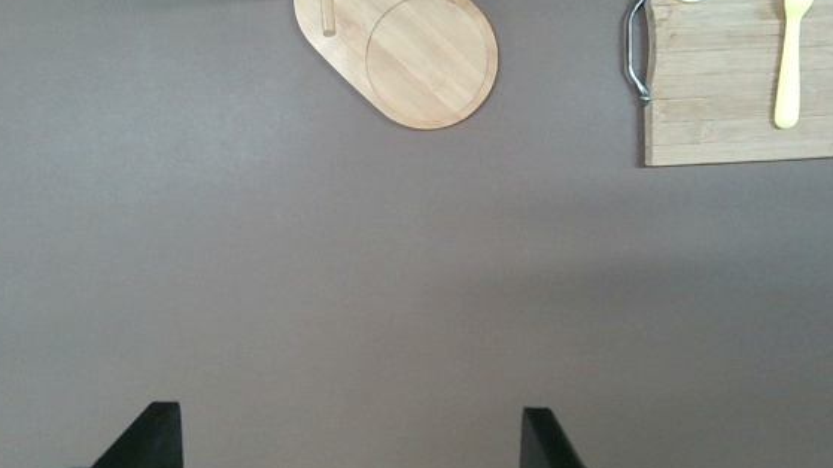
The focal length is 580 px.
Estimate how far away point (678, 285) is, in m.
0.598
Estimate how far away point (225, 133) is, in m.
0.579
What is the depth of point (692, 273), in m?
0.597
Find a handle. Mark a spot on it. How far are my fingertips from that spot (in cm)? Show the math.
Where the fingertips would meet: at (352, 439), depth: about 16.4 cm
Handle: at (790, 73), depth: about 55.4 cm
Forward = object depth - fingertip depth = 55.4 - 16.4 = 39.0 cm
Right of the fingertips: about 39.9 cm
Down from the fingertips: about -20.5 cm
Distance = sqrt(forward^2 + right^2 + down^2) = sqrt(39.0^2 + 39.9^2 + (-20.5)^2) = 59.4 cm
